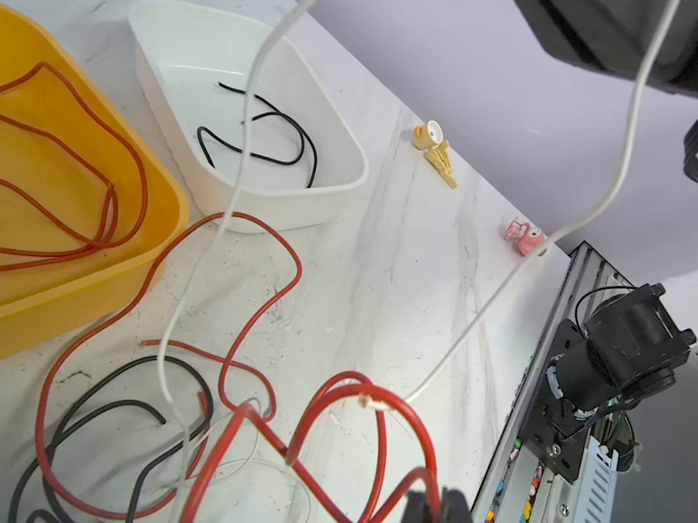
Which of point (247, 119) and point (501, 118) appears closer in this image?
point (247, 119)

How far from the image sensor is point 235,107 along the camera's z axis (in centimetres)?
51.2

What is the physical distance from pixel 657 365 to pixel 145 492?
387 mm

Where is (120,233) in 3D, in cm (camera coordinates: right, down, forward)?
(-16.7, -1.9, 36.9)

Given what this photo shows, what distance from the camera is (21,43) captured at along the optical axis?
38.5 centimetres

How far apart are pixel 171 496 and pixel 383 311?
0.709 ft

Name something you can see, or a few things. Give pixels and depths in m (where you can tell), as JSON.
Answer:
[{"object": "white tray", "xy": [288, 211], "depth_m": 0.397}, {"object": "red cable", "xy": [348, 377]}]

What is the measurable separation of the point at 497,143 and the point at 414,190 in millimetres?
234

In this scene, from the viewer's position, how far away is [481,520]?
330 mm

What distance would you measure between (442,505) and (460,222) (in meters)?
0.50

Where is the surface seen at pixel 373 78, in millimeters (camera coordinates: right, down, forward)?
(44, -269, 689)

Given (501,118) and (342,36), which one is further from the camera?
(342,36)

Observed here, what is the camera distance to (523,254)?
0.56 m

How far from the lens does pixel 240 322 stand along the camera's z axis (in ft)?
1.20

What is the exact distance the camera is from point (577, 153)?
0.62 meters

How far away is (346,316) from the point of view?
403mm

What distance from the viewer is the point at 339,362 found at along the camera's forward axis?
371mm

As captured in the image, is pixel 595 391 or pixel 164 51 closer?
pixel 595 391
